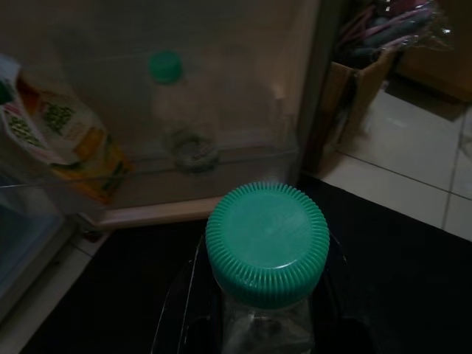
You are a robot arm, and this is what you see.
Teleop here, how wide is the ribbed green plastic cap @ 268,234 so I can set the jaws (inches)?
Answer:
About 1.1 inches.
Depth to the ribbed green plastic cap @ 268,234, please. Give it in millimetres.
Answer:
Maybe 72 millimetres.
